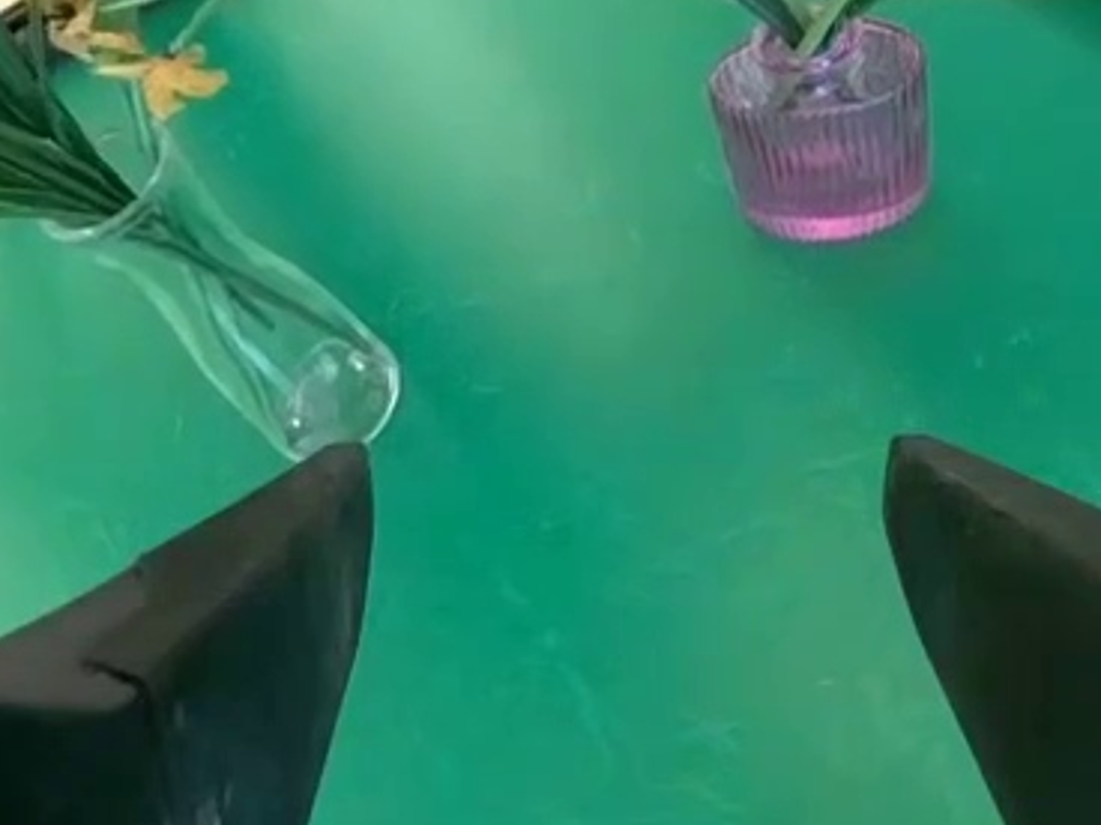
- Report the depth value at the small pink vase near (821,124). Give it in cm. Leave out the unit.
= 31.4
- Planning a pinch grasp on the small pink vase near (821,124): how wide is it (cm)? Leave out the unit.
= 6.8
